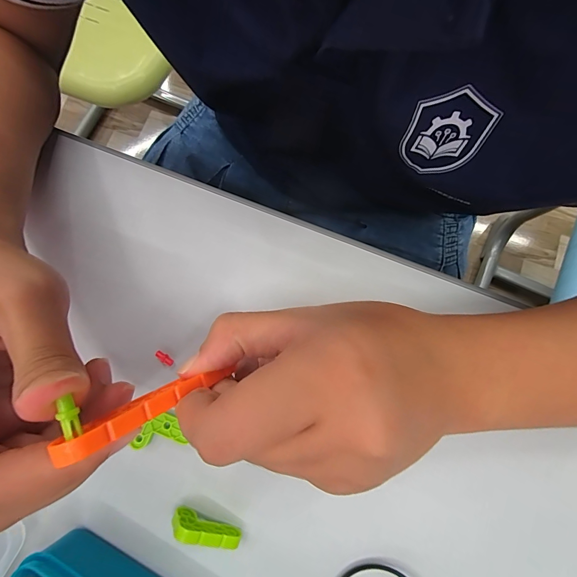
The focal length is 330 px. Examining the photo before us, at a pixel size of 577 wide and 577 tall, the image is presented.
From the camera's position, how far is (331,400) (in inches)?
3.54

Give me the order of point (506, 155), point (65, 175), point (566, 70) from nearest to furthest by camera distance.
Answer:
point (566, 70), point (506, 155), point (65, 175)

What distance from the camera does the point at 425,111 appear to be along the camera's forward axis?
179 millimetres

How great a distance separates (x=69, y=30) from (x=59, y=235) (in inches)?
6.33

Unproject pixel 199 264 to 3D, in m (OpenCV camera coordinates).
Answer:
(-0.062, -0.017, 0.231)

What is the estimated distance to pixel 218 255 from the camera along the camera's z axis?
9.08 inches

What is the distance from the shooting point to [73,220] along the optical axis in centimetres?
23.6

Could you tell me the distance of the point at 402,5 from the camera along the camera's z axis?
12.1 cm

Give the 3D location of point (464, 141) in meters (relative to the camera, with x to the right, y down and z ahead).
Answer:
(0.104, -0.087, 0.194)

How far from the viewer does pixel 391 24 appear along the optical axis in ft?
0.41

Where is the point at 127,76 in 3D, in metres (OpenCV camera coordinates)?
(-0.283, -0.374, 0.578)

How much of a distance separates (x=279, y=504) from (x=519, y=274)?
927 mm

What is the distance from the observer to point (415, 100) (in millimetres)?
175

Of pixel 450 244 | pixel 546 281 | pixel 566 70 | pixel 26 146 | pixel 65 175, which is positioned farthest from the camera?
pixel 546 281

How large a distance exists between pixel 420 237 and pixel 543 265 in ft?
2.34

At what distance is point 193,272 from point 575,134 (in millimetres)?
226

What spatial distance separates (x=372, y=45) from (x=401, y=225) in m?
0.26

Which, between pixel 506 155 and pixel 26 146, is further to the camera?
pixel 26 146

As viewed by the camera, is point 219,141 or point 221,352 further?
point 219,141

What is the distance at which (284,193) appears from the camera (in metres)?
0.38

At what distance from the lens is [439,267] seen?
39.3 cm

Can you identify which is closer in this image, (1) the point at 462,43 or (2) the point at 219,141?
(1) the point at 462,43

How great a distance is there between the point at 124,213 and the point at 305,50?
16.3 cm
